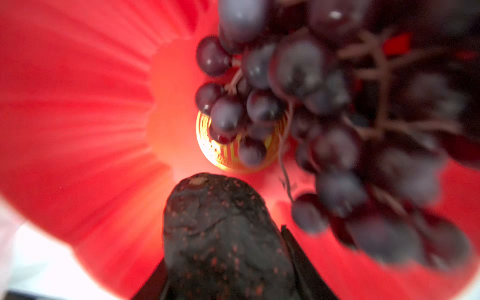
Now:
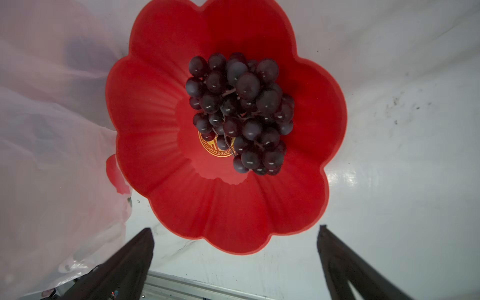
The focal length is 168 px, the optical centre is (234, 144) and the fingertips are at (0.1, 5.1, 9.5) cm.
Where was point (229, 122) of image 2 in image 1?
[340, 136]
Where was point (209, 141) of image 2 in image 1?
[220, 143]
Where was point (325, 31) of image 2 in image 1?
out of view
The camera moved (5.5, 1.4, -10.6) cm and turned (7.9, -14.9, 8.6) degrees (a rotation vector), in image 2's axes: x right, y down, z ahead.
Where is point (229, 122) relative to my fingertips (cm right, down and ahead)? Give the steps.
Match in image 1: (340, 136)
Lens distortion: small
Without the rotation = (340, 136) rotated by (-7.9, 14.9, -8.6) degrees = (413, 137)
Parallax in x = 413 − 229 = 184 px
Pixels from centre = 413 − 234 = 179 px
Depth = (focal length × move right − pixels from centre × move ahead) ÷ parallax = (168 × 5.5 − 179 × (-10.6)) ÷ 184 = (924 − (-1897.4)) ÷ 184 = 2821.4 ÷ 184 = 15.3 cm
Right of the camera ≈ -0.4 cm
Down from the camera ≈ -1.8 cm
Offset = (right, down, depth) − fingertips = (-0.4, -1.8, 15.3) − (0.1, 5.1, 9.5) = (-0.5, -6.9, 5.8) cm
Between the fingers? no
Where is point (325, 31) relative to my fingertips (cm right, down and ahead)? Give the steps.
Match in image 1: out of view, so can't triangulate
Estimated depth ≈ 15.6 cm
Right of the camera ≈ 8.5 cm
Down from the camera ≈ -9.8 cm
Offset = (right, down, depth) − fingertips = (8.5, -9.8, 15.6) − (0.1, 5.1, 9.5) = (8.4, -14.9, 6.1) cm
Between the fingers? no
